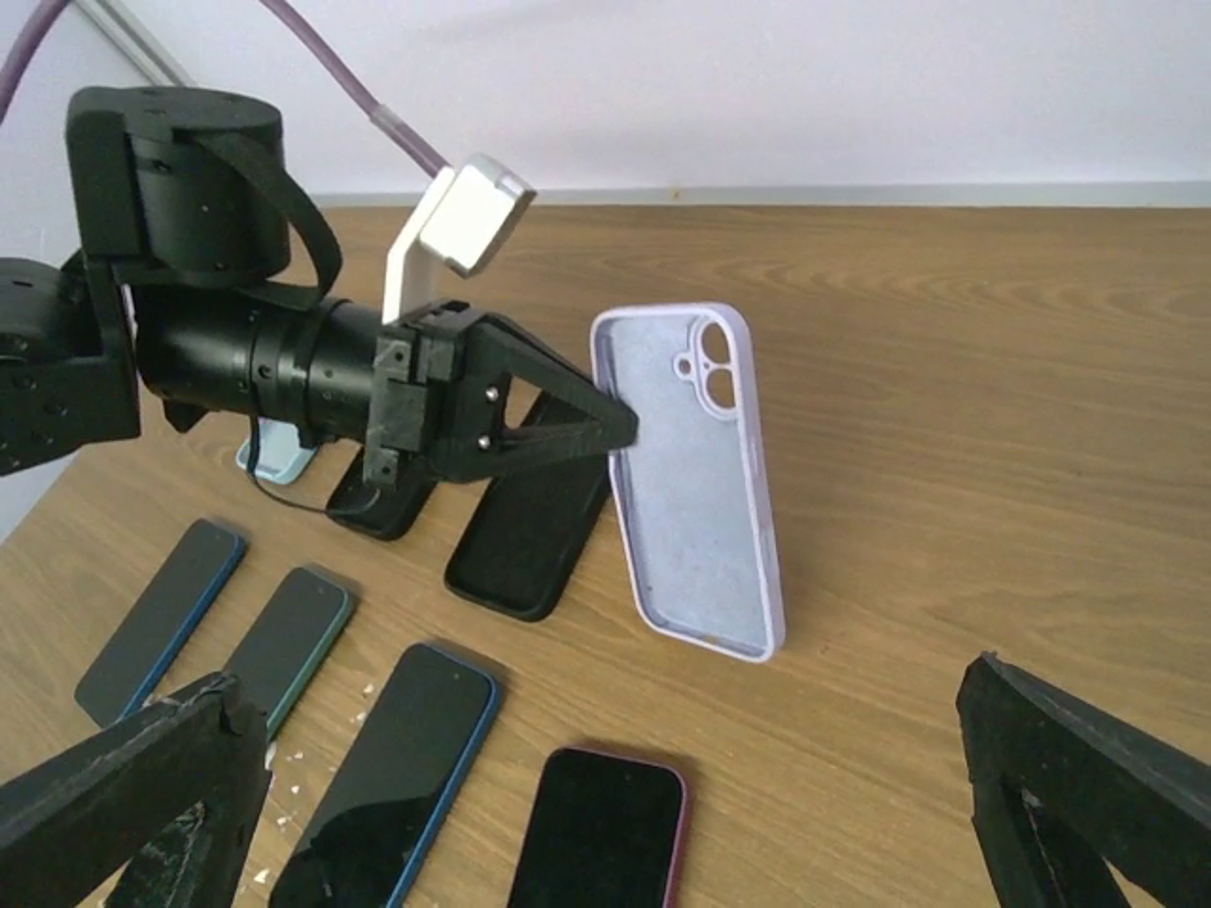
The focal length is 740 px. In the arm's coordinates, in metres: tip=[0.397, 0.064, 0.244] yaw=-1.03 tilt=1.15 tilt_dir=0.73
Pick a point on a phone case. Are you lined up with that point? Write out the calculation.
Phone case: pixel (691, 492)
Going straight down, the gripper lands at: (868, 906)
Offset right in the picture ≈ -0.031 m
Offset up in the picture ≈ 0.142 m
Picture right, in the arm's axes = (cos(yaw), sin(yaw)) = (cos(-1.03), sin(-1.03)) = (0.515, -0.857)
Picture up, in the arm's axes = (-sin(yaw), cos(yaw)) = (0.857, 0.515)
Move = offset right × picture right + offset up × picture up = -0.031 × (0.515, -0.857) + 0.142 × (0.857, 0.515) = (0.106, 0.100) m
Goal = tip + move = (0.397, 0.064) + (0.106, 0.100) = (0.503, 0.164) m
Length of the move = √(0.106² + 0.100²) = 0.146 m
Lined up (within 0.02 m)? 0.146 ≥ 0.02, so no
